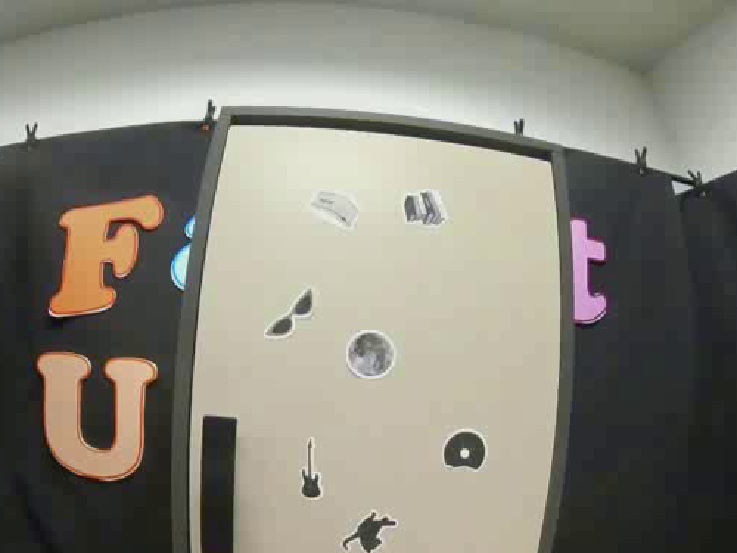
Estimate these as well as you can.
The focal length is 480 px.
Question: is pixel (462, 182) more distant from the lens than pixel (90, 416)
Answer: No

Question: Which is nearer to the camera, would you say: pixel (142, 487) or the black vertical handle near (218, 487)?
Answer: The black vertical handle near (218, 487)

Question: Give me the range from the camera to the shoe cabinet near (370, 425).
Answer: 38.4cm

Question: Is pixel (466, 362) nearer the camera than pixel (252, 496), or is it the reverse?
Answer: Pixel (252, 496)

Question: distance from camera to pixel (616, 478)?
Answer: 99.7cm

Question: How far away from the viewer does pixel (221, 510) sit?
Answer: 33.8cm

